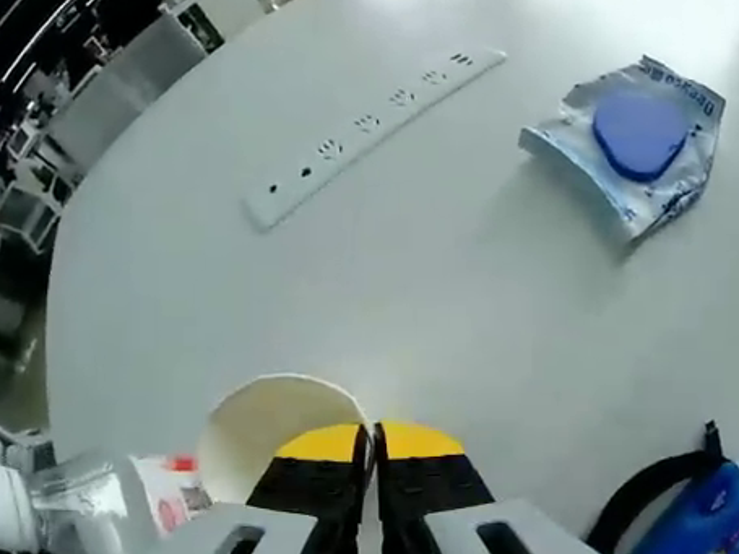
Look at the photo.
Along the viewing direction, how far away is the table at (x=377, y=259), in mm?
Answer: Estimated at 228 mm.
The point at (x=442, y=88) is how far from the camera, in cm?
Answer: It's 28.0 cm away.
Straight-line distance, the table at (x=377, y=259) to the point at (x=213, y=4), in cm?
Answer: That's roughly 291.3 cm.
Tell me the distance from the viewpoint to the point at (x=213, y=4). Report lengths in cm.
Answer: I'd estimate 182.8 cm.
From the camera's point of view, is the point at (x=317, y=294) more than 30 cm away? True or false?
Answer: False
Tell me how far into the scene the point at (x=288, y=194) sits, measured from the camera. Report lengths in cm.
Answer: Somewhere near 28.4 cm.
